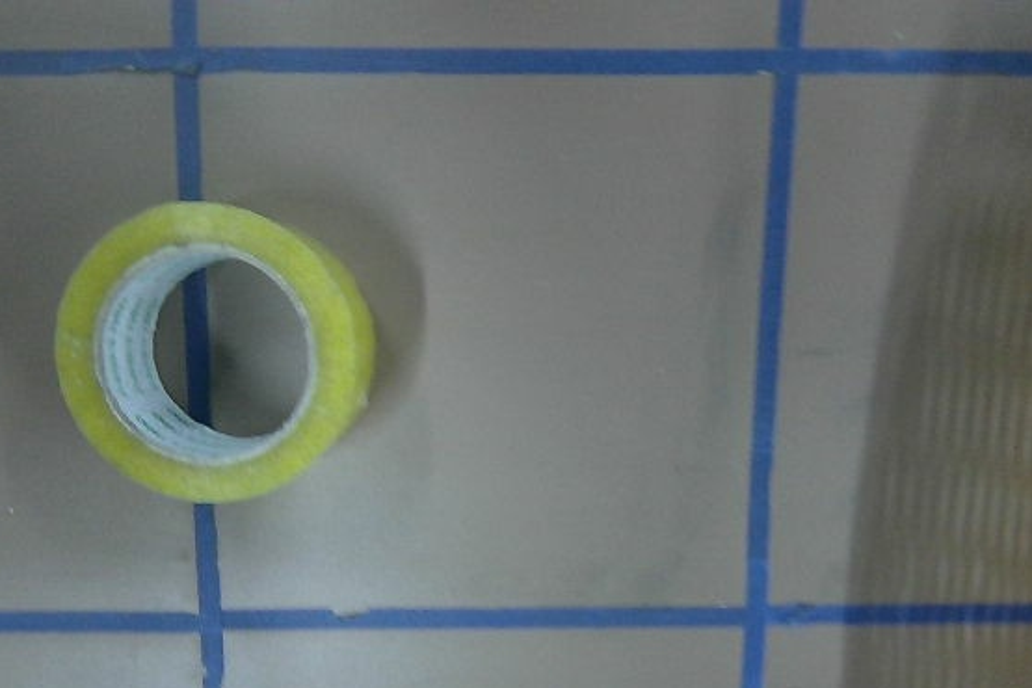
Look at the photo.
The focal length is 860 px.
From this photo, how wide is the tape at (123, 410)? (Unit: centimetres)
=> 10.9 centimetres
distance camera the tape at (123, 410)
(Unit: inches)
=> 12.8 inches
